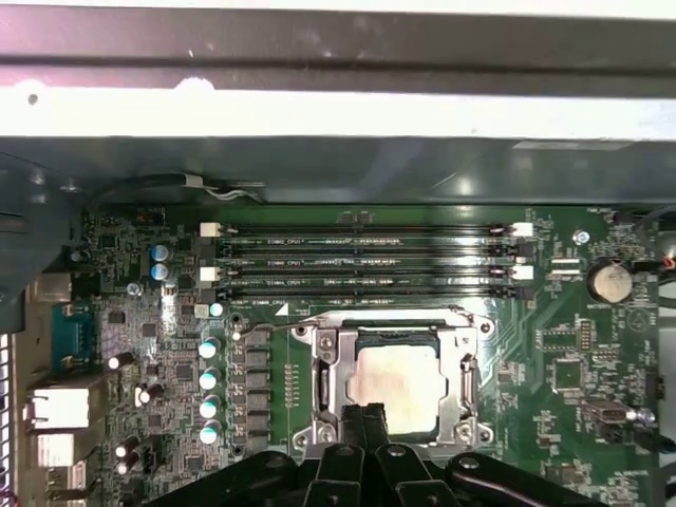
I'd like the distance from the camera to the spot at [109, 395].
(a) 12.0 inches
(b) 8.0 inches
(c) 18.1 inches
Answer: b
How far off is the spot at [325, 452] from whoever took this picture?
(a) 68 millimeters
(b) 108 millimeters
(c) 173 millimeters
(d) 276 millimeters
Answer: b
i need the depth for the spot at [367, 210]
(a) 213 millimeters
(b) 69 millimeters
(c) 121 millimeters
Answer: a
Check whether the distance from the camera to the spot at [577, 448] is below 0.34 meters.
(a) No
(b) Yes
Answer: b
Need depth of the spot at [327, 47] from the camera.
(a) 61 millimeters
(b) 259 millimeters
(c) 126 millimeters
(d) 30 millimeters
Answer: a
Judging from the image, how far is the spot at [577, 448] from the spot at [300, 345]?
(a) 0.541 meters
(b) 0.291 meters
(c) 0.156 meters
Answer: c
